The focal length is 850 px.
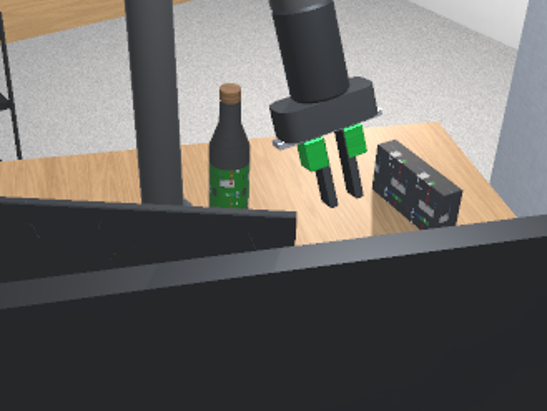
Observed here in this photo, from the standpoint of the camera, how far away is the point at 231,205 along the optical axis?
1.246 meters

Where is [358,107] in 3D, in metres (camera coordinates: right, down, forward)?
(0.071, -0.082, 0.708)

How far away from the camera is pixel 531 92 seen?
5.029ft

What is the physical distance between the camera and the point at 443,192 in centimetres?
124.0

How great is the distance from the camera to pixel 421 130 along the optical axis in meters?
1.562

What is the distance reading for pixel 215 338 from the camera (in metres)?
0.475

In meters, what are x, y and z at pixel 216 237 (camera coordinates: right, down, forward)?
(-0.041, 0.023, 0.621)

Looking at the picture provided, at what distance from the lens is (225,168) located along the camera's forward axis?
1.210m

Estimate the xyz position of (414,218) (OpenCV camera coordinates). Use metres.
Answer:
(0.218, 0.020, 1.311)

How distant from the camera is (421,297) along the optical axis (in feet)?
1.633

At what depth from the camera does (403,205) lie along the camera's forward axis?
1.328 meters

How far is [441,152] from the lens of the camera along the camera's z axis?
59.10 inches
